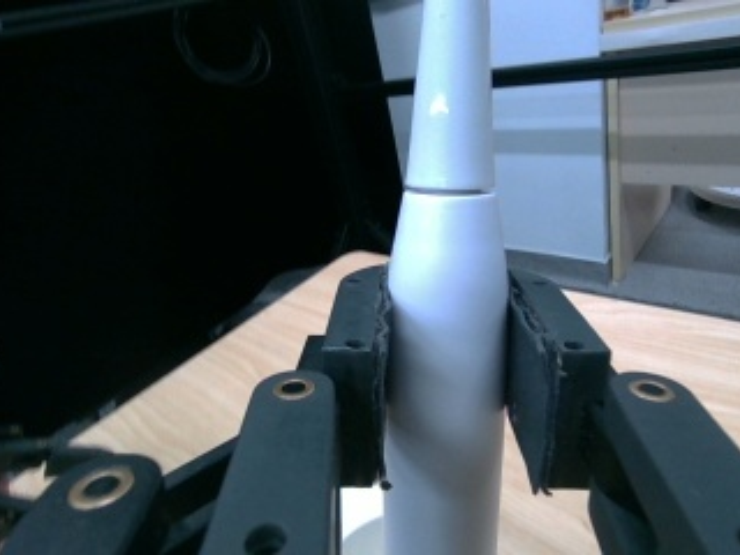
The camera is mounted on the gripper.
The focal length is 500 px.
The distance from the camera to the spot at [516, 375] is 3.5 in.
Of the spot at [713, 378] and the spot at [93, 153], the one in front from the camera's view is the spot at [713, 378].
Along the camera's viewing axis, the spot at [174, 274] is 51.4 in out.
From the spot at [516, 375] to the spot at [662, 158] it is 54.5 in.
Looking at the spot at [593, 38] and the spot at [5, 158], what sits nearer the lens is the spot at [5, 158].
